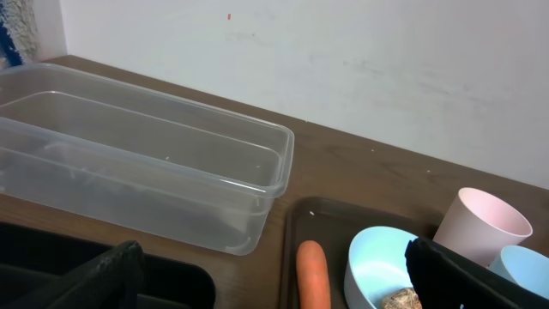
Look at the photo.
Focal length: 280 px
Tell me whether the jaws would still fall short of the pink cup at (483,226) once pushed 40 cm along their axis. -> no
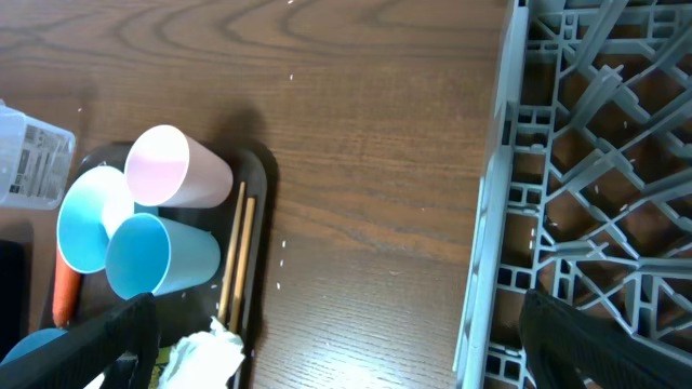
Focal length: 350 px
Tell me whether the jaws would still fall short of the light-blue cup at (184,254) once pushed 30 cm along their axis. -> no
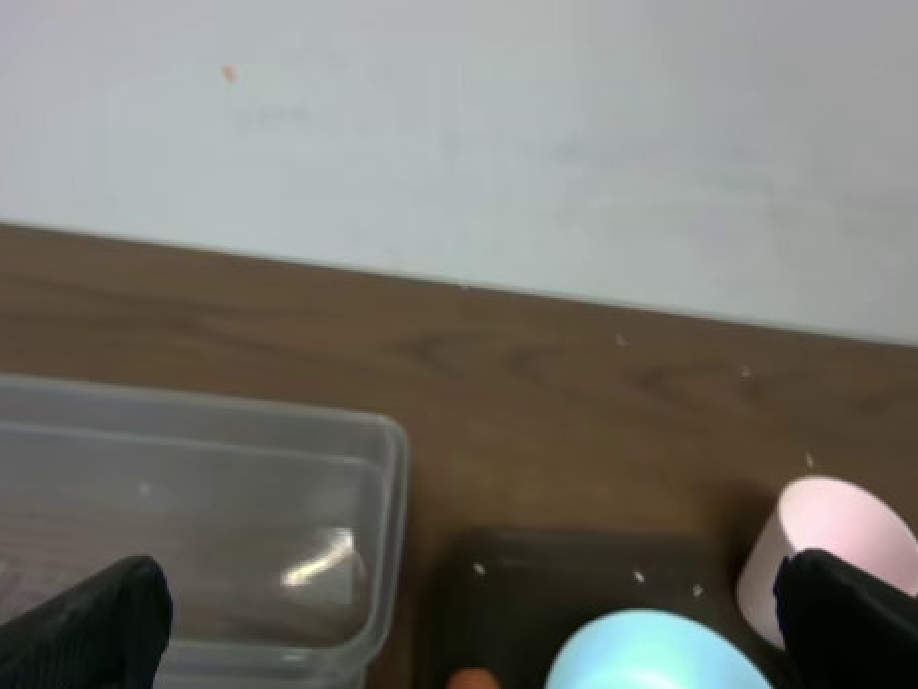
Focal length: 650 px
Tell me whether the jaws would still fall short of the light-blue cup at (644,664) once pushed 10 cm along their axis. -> yes
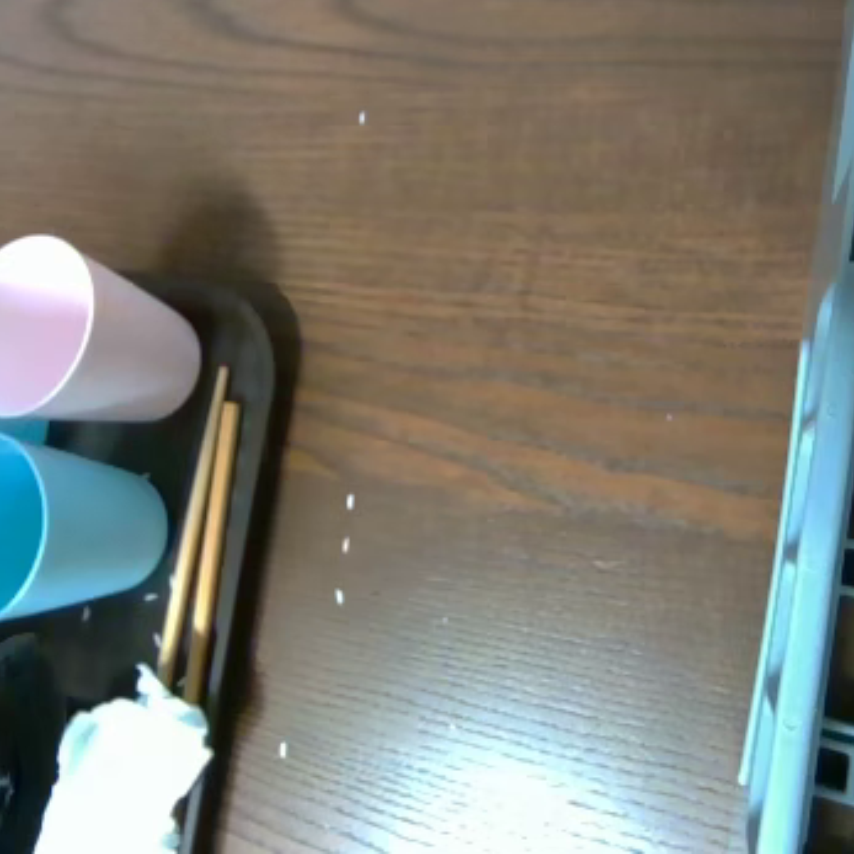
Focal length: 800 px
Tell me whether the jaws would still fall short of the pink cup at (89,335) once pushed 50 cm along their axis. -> no
